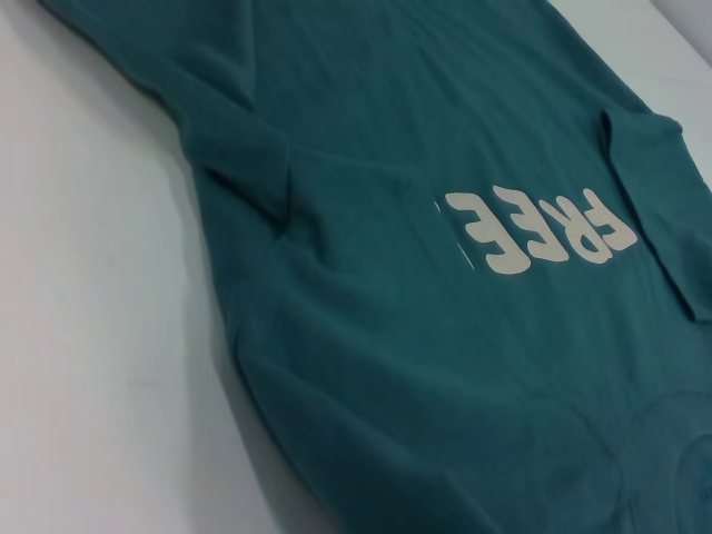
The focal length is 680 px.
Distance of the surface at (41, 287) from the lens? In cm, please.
about 21.3 centimeters
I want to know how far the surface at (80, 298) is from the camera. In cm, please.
about 21.7 centimeters
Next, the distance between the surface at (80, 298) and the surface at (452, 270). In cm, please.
about 16.2 centimeters
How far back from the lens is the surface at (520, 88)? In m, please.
about 0.484 meters
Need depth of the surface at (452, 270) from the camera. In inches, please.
about 12.2 inches
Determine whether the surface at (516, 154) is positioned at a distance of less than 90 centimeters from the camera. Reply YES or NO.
YES
